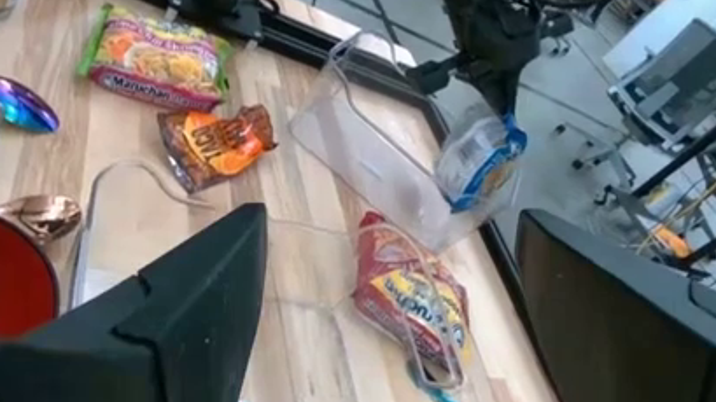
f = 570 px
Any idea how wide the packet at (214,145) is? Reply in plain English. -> The packet at (214,145) has a width of 2.6 inches.
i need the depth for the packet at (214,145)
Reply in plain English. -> In camera coordinates, the packet at (214,145) has a depth of 21.3 inches.
